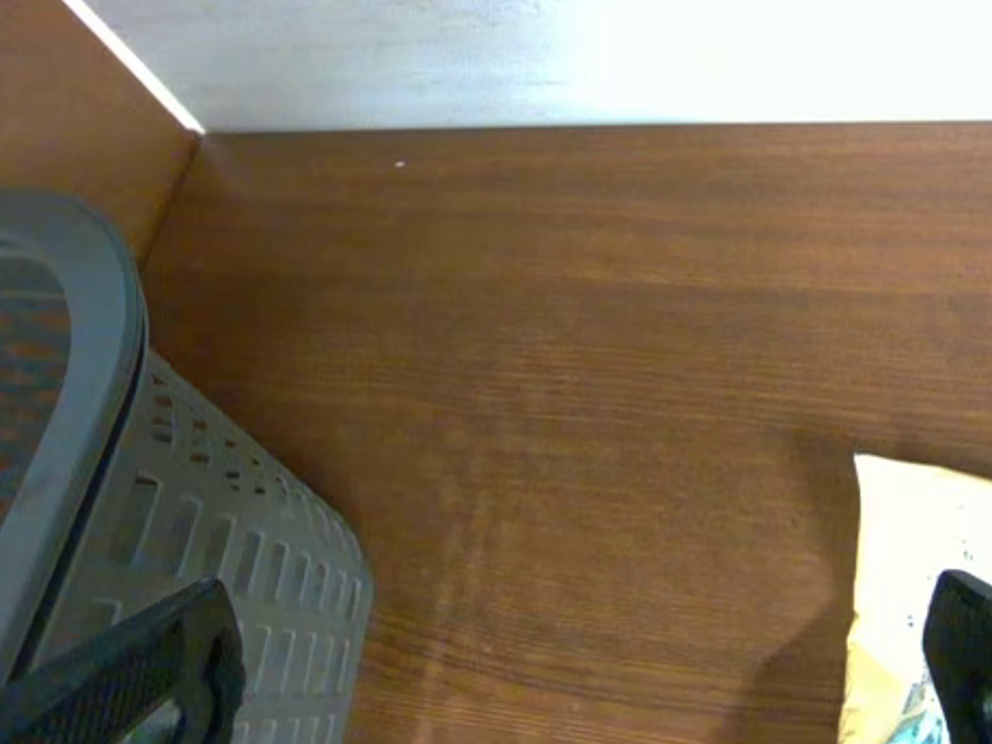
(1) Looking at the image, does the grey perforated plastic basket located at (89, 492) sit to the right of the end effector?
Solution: no
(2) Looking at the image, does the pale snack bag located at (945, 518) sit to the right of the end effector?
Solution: yes
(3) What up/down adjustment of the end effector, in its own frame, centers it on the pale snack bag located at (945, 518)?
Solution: 15.0 cm down
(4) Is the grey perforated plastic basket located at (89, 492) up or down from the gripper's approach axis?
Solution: down
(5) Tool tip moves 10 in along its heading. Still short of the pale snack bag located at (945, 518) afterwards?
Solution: no
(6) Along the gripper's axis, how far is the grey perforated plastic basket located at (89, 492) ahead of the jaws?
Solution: 6.7 cm
